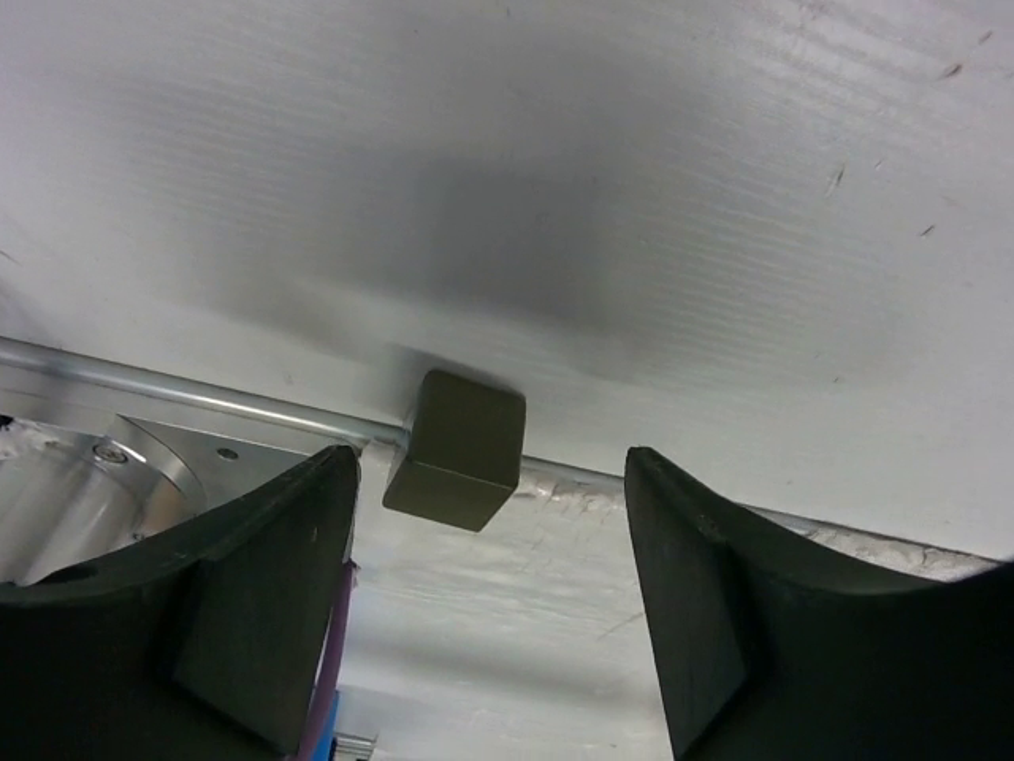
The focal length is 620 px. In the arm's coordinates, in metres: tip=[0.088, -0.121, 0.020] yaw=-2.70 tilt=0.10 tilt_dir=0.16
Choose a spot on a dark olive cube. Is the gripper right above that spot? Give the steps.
Dark olive cube: at (455, 474)
Where the gripper would land: (485, 468)
Gap right in the picture ~ -0.007 m
Gap up in the picture ~ 0.003 m
Picture right, in the arm's axes = (cos(yaw), sin(yaw)) = (cos(-2.70), sin(-2.70)) = (-0.904, -0.427)
Picture up, in the arm's axes = (-sin(yaw), cos(yaw)) = (0.427, -0.904)
Move = gap right * picture right + gap up * picture up = -0.007 * (-0.904, -0.427) + 0.003 * (0.427, -0.904) = (0.008, 0.000) m
Goal = tip + move = (0.088, -0.121) + (0.008, 0.000) = (0.096, -0.121) m
Length of the move = sqrt(0.008**2 + 0.000**2) = 0.008 m
Lined up (within 0.02 m)? 0.008 < 0.02, so yes
